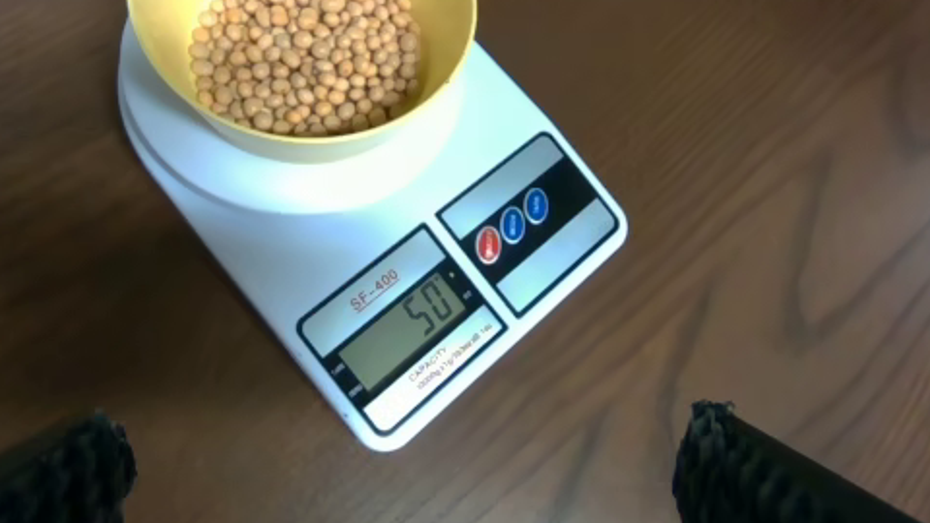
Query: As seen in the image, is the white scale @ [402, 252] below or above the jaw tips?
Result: Above.
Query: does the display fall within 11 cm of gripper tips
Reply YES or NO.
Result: NO.
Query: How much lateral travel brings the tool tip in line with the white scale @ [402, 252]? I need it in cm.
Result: 0.3 to the left
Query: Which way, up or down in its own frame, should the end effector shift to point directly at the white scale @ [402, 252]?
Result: down
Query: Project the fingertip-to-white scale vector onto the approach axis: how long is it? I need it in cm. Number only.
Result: 15.6
